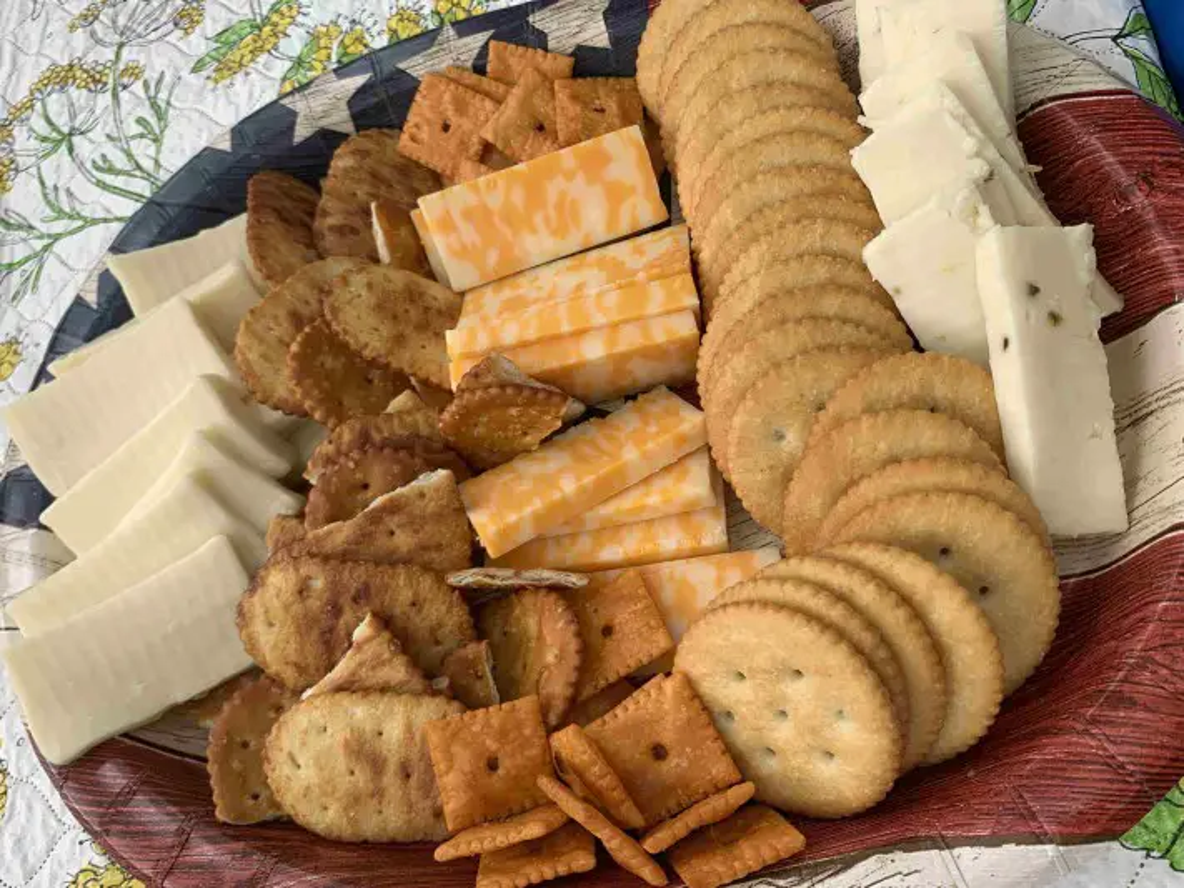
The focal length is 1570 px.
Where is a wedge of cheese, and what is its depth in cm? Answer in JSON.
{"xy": [135, 557], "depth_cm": 35.4}
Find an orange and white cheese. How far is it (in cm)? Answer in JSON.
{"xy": [543, 210], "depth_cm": 36.4}
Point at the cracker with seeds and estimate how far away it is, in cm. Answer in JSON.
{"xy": [335, 605], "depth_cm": 32.9}
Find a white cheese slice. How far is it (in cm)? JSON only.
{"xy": [1051, 375], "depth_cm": 29.7}
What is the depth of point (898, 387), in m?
0.305
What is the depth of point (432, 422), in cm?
35.2
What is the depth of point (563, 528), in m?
0.343
